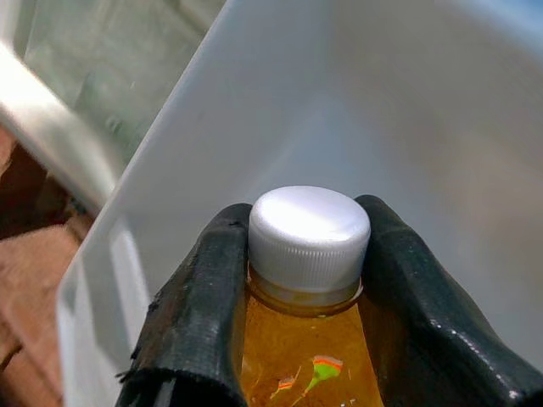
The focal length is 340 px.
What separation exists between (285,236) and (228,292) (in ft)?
0.06

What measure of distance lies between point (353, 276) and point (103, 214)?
0.633ft

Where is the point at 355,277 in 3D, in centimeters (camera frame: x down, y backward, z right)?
(1.8, -7.7, 1.9)

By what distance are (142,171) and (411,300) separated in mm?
175

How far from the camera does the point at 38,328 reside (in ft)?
1.17

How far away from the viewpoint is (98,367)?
0.663ft

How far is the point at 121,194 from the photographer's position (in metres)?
0.21

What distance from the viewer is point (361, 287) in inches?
3.10

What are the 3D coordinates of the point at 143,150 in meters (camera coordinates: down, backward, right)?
(-0.027, -0.195, -0.072)

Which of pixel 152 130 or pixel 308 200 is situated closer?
pixel 308 200

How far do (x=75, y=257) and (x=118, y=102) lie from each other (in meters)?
0.14

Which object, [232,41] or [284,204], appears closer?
[284,204]

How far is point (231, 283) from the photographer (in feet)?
0.20

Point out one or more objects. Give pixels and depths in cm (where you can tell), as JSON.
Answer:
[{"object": "amber bottle", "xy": [302, 355]}, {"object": "white cap", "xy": [309, 231], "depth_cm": 7.1}]

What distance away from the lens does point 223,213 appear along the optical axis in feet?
0.29

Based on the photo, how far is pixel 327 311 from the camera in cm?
7.6

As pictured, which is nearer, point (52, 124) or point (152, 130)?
point (152, 130)

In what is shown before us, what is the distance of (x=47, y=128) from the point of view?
13.71 inches
